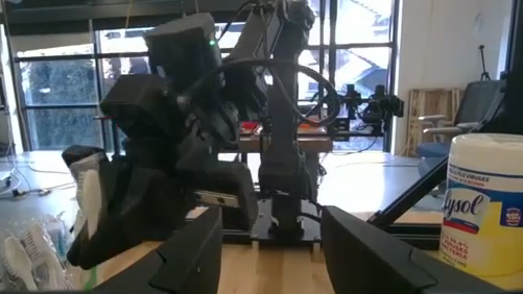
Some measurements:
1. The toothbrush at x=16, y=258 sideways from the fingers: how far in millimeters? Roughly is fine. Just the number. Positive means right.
-192
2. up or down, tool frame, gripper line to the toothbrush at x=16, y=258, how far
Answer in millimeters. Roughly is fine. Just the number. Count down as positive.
111
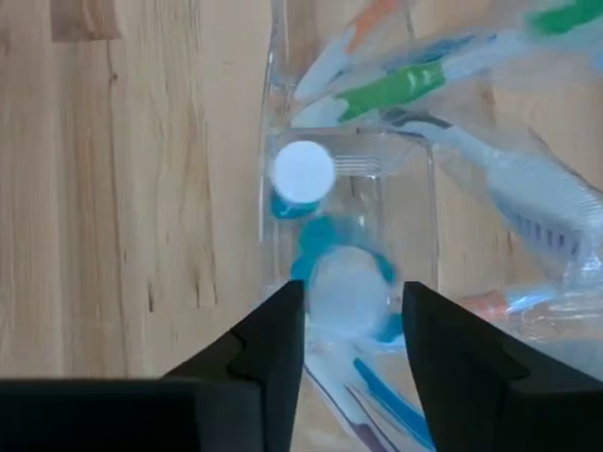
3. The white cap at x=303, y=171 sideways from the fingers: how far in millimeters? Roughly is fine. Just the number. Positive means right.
-15
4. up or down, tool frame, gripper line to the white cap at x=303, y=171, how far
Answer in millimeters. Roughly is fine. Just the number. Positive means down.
-24
